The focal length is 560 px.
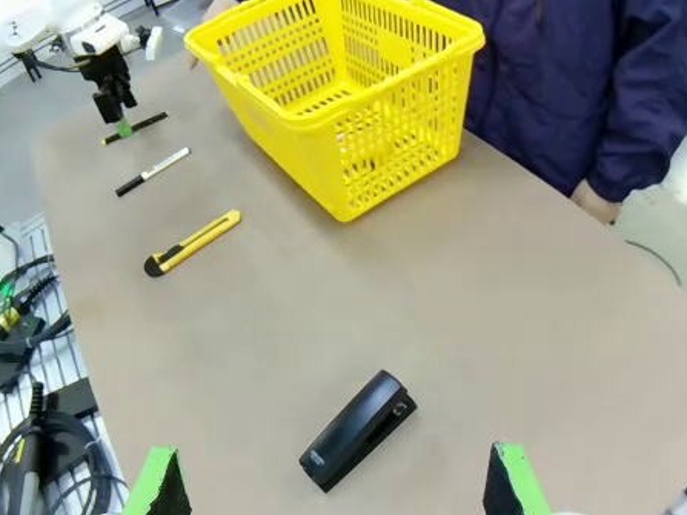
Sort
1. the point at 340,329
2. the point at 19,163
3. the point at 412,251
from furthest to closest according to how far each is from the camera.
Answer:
the point at 19,163
the point at 412,251
the point at 340,329

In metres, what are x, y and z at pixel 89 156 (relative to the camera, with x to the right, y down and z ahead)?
(-0.459, -0.188, 0.931)

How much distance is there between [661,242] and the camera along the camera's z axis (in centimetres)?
165.4

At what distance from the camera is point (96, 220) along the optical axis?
80.1 centimetres

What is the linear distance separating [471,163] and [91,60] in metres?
0.603

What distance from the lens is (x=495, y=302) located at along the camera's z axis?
0.572 meters

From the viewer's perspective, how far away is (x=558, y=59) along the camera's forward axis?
625 millimetres

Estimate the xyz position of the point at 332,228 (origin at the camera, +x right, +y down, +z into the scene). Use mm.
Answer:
(-13, -36, 686)

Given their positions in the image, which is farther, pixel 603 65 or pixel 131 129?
pixel 131 129

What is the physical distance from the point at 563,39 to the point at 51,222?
31.57 inches

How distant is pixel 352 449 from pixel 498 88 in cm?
53.2

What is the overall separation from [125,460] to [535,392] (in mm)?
423

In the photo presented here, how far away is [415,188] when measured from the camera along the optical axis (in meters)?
0.704

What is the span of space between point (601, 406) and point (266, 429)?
32.5 cm

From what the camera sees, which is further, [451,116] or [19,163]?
[19,163]

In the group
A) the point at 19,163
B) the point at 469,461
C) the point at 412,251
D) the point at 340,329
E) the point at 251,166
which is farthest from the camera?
the point at 19,163

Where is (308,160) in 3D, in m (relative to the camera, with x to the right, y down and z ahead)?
(-0.039, -0.109, 0.621)

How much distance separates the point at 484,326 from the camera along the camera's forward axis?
0.555m

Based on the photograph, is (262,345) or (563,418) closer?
(563,418)

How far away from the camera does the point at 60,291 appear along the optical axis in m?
0.917

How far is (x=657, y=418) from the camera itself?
1.480ft

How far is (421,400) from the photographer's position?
517 mm

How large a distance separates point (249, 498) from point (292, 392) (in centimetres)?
11.7
